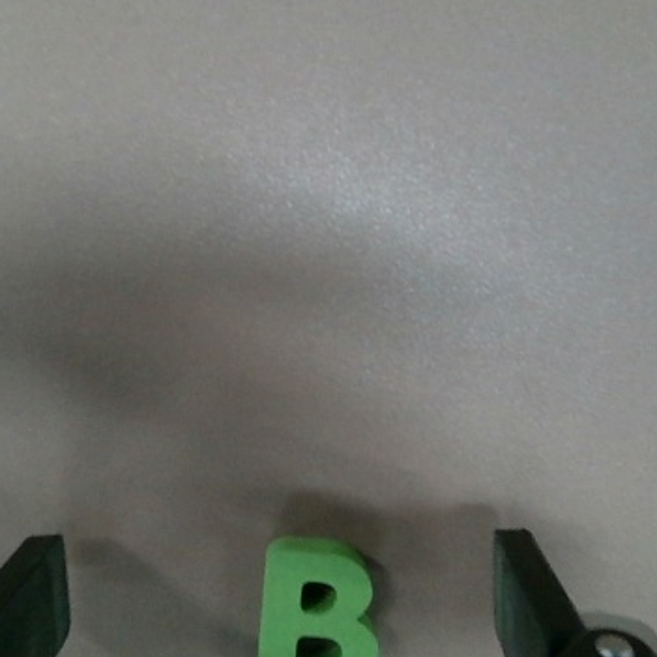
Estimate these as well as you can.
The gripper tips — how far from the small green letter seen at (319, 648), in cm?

2.3 cm

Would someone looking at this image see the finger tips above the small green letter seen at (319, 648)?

yes

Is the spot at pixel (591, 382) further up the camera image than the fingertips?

yes

